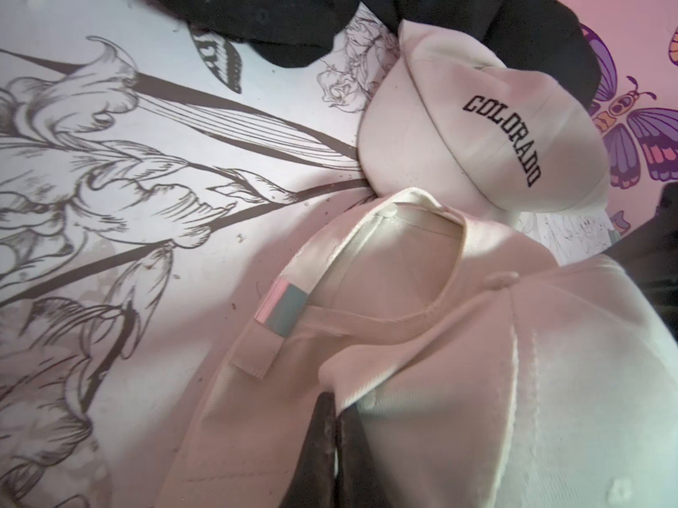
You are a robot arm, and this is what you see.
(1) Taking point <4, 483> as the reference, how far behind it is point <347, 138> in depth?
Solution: roughly 11.5 cm
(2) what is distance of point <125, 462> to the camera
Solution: roughly 9.7 cm
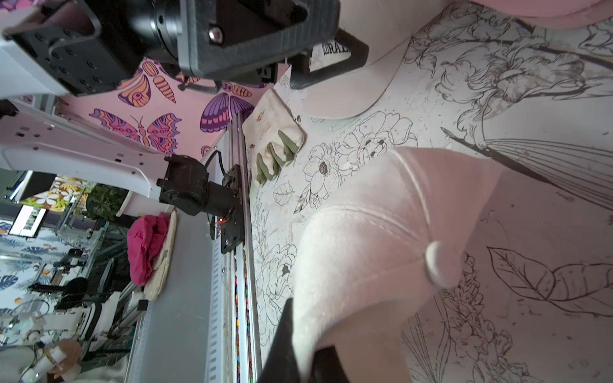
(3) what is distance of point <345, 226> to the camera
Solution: roughly 9.4 cm
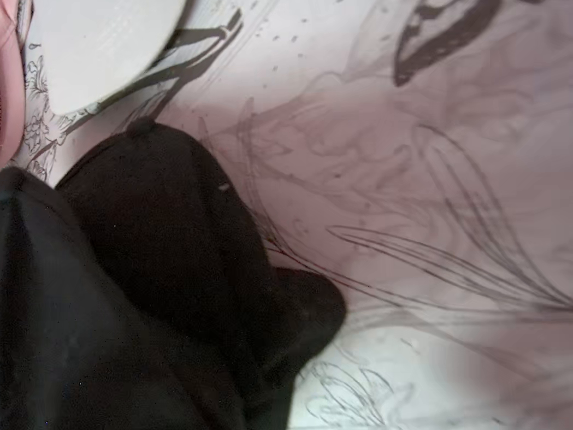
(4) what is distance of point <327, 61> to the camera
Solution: roughly 15.0 cm
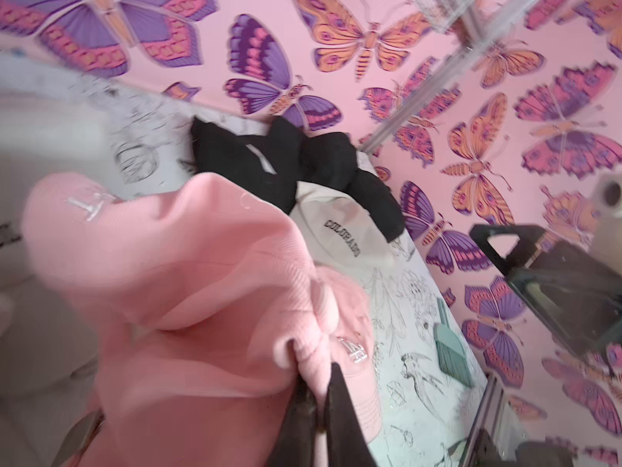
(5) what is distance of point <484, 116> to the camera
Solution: roughly 67.3 cm
